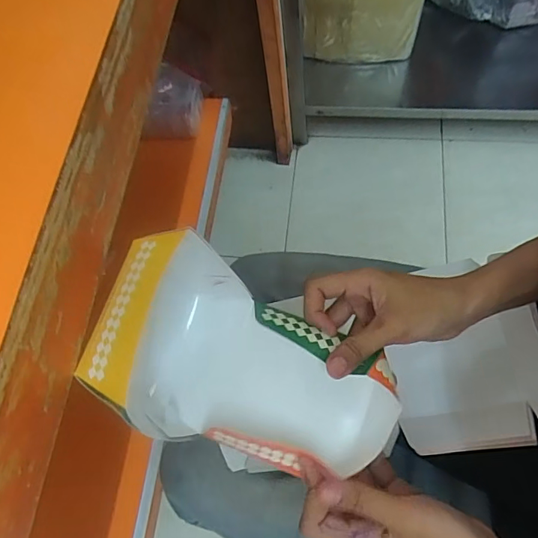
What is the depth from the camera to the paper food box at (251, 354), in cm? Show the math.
Edges: (113, 285), (378, 456)
True size parallel to the image plane ≈ 20.8 cm
Apparent size = √((378 − 113)² + (456 − 285)²) = 315 px
Focal length ≈ 450 px
Depth = focal length × true size / apparent size = 450 × 20.8 / 315 = 29.7 cm
